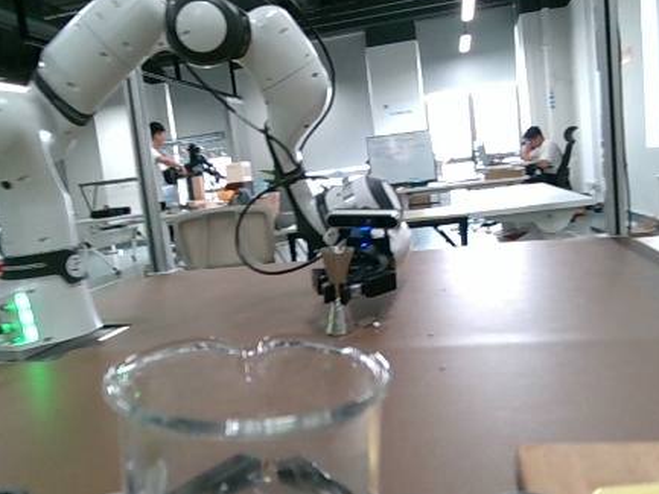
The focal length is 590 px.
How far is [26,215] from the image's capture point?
0.873 meters

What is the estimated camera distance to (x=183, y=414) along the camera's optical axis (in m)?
0.138

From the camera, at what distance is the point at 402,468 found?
0.431 m

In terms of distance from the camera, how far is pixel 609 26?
1.251 metres

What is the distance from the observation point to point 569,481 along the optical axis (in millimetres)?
360

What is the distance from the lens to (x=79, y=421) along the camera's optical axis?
59.0cm

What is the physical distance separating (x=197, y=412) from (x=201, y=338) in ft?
2.439

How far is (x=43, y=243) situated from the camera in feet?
2.914

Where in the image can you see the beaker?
(244, 458)

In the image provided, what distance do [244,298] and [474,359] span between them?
58.6cm

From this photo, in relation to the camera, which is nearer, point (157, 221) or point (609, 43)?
point (609, 43)

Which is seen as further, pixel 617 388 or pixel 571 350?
pixel 571 350

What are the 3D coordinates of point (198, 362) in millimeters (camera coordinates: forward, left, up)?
(154, 34, -30)

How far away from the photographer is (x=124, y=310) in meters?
1.146

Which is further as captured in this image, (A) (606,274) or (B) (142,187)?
(B) (142,187)

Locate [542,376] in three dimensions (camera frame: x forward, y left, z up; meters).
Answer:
(0.583, -0.210, -0.128)

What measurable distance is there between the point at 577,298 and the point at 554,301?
36 millimetres

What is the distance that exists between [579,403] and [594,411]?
0.018 metres
